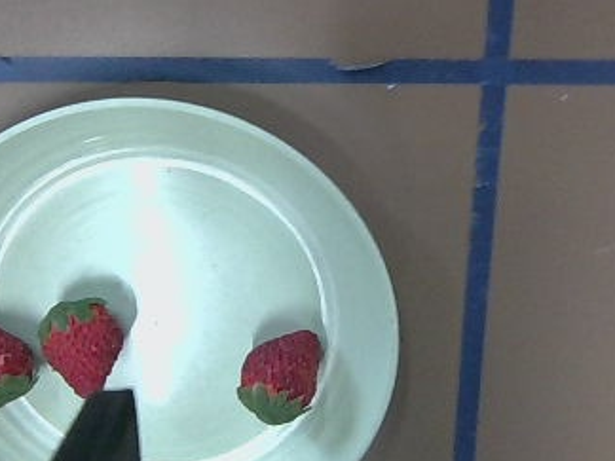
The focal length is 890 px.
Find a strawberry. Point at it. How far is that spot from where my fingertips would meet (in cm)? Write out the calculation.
Where the fingertips would meet: at (403, 407), depth ≈ 15.9 cm
Strawberry: at (276, 391), depth ≈ 34.5 cm
Forward = object depth - fingertip depth = 34.5 - 15.9 = 18.6 cm
Right of the fingertips ≈ -3.6 cm
Down from the fingertips ≈ 3.9 cm
Distance = √(forward² + right² + down²) = √(18.6² + (-3.6)² + 3.9²) = 19.3 cm
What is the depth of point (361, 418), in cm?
36.5
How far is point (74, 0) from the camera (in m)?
0.333
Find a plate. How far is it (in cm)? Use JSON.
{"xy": [162, 207], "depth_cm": 35.0}
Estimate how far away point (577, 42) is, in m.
0.341
